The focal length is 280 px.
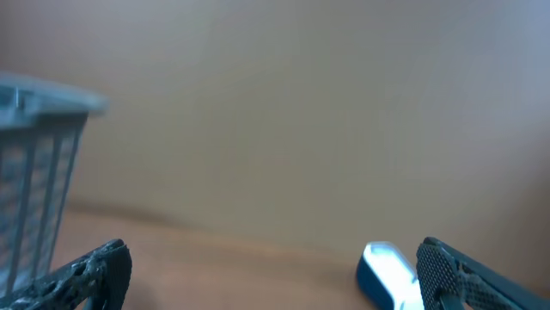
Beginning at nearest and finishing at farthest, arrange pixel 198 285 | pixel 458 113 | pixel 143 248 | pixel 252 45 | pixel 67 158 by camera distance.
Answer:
pixel 67 158
pixel 198 285
pixel 143 248
pixel 252 45
pixel 458 113

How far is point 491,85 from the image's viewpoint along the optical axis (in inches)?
25.05

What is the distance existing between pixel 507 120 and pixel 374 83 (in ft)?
1.130

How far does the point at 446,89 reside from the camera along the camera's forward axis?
63.1 cm

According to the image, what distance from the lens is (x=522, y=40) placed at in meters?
0.619

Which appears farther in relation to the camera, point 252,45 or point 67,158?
point 252,45

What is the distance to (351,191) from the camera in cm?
66.7

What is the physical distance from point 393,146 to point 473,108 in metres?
0.207

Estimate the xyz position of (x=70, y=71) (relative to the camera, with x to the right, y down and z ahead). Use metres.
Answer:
(-0.425, -0.176, 0.570)

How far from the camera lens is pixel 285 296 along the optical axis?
49.4 centimetres

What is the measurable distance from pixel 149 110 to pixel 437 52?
2.115 ft

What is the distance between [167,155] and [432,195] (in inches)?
25.21

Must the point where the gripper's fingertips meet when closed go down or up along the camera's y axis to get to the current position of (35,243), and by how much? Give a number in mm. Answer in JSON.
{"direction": "down", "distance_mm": 59}

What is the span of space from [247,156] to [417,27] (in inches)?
18.25

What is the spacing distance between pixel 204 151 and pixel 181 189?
10.4cm

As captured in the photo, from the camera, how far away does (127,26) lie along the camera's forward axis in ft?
1.836

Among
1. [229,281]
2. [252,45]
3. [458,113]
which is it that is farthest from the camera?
[458,113]

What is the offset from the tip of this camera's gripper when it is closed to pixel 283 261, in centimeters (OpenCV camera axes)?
(1.7, 19.5, 51.3)

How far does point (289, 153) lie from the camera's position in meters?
0.638

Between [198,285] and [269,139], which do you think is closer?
[198,285]

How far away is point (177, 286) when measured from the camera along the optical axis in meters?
0.459

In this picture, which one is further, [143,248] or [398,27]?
[398,27]

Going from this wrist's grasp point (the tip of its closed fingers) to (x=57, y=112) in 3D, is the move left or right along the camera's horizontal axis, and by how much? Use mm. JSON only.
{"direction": "left", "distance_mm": 208}

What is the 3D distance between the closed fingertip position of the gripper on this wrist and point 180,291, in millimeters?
428

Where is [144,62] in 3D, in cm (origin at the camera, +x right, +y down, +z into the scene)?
(-27.3, -19.5, 57.6)

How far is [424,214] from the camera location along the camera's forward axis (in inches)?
27.31

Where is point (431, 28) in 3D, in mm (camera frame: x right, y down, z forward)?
(339, -276, 601)
